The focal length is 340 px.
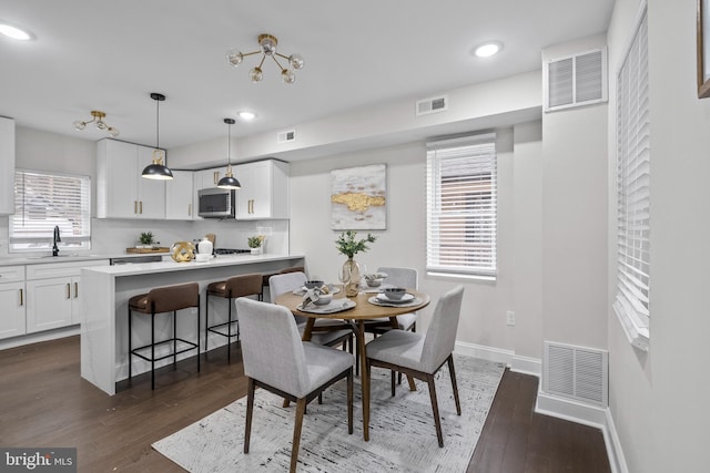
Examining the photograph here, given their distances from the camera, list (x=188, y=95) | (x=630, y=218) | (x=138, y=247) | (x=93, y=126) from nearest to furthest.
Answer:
(x=630, y=218) → (x=188, y=95) → (x=93, y=126) → (x=138, y=247)

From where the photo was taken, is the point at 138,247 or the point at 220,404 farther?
the point at 138,247

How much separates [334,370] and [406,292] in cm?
89

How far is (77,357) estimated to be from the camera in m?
3.48

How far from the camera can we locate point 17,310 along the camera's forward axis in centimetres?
371

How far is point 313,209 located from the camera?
15.2ft

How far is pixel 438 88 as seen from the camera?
3094mm

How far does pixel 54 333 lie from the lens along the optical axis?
4.10m

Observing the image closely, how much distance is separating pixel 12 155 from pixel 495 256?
551 cm

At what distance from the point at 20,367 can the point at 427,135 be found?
4.60 metres

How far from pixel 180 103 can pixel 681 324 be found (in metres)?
4.07

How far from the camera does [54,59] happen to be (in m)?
2.58

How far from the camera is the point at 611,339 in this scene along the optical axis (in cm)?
210

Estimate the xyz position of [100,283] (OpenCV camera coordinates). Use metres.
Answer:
(-2.09, 0.38, 2.75)

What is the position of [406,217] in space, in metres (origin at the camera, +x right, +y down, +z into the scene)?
(0.60, -0.22, 3.88)

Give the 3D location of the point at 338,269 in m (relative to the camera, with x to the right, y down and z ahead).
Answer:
(-0.21, 0.44, 4.41)

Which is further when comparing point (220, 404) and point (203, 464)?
point (220, 404)

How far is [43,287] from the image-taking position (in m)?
3.94

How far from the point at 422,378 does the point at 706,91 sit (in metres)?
1.76

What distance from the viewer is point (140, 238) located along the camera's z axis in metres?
5.39

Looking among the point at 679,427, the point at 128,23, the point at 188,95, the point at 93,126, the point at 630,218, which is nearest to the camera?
the point at 679,427

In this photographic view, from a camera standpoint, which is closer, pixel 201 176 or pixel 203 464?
pixel 203 464

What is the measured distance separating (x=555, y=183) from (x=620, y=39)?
876mm
